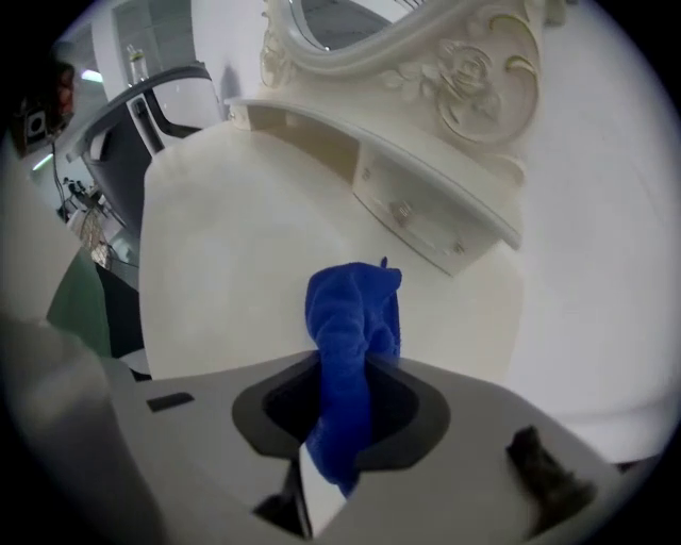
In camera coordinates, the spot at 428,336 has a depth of 15 centimeters.
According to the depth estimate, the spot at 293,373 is 7 centimeters from the camera.
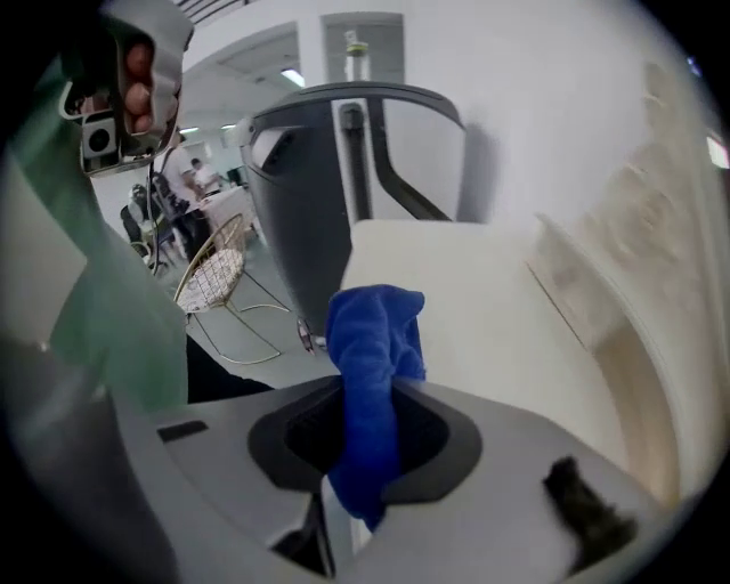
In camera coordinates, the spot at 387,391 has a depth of 9 centimeters.
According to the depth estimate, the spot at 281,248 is 51 centimeters from the camera.
